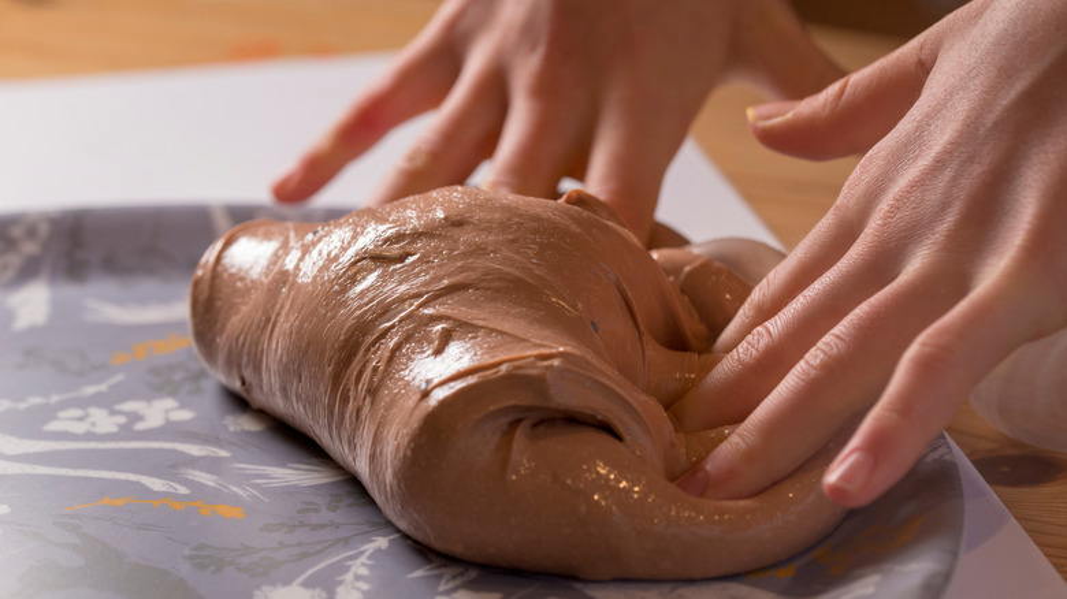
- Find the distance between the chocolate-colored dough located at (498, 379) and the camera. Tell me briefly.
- Measured from the camera, the chocolate-colored dough located at (498, 379) is 38.0 cm away.
